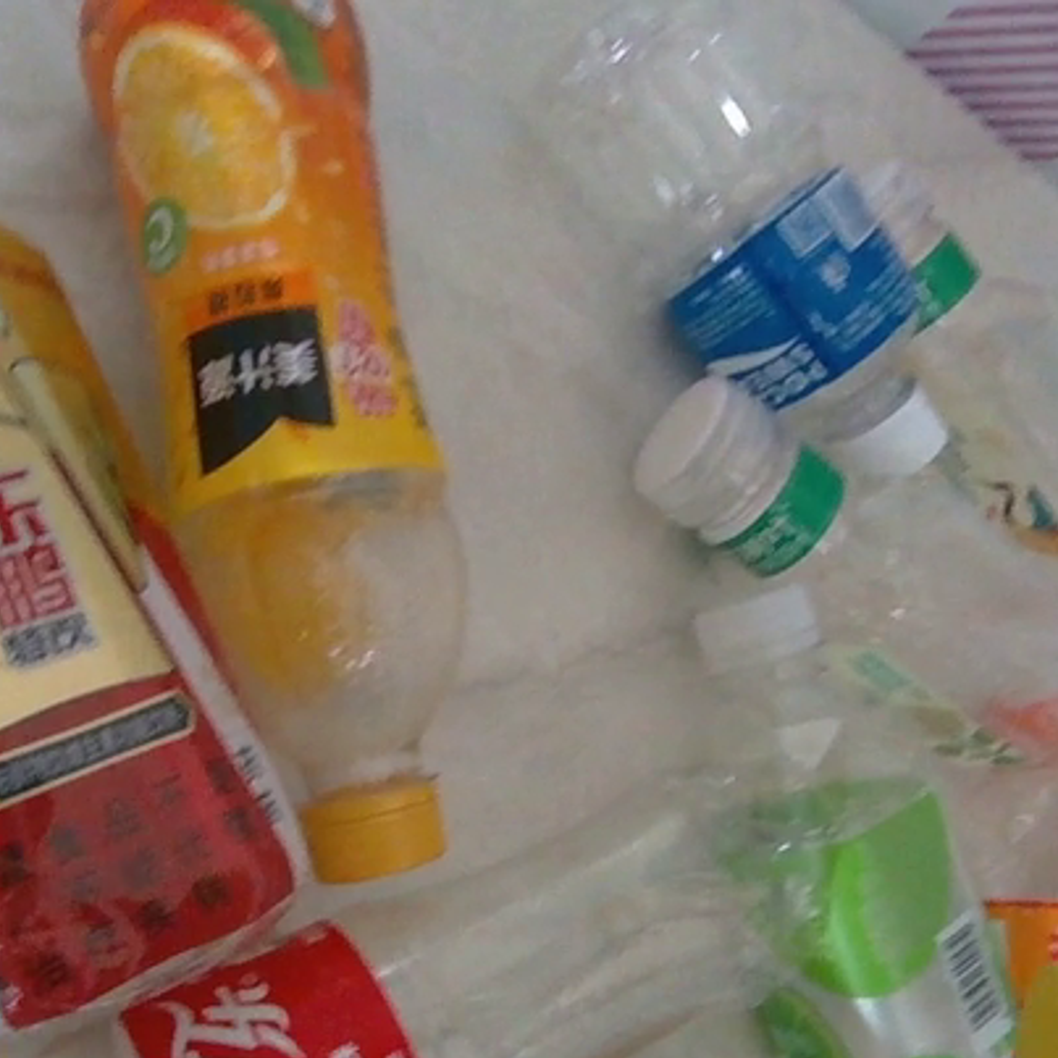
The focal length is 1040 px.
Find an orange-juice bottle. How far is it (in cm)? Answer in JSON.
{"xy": [316, 536], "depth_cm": 20.8}
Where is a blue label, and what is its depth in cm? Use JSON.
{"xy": [812, 290], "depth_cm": 28.5}
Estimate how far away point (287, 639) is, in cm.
21.0
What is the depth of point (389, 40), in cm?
30.1
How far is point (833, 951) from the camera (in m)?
0.26
